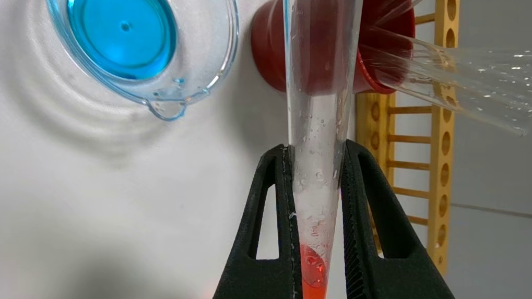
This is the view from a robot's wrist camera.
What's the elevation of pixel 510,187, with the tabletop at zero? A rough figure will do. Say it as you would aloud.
one hundred eight millimetres
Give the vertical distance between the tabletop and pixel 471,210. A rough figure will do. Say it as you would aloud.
sixty-one millimetres
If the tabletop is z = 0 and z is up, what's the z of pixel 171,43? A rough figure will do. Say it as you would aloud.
zero millimetres
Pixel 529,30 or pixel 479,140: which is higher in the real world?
pixel 529,30
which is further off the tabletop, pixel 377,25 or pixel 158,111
pixel 377,25
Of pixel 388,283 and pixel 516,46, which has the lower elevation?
pixel 516,46
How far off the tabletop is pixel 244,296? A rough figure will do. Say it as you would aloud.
one hundred thirty-two millimetres
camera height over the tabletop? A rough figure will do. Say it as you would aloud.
one hundred ninety-one millimetres
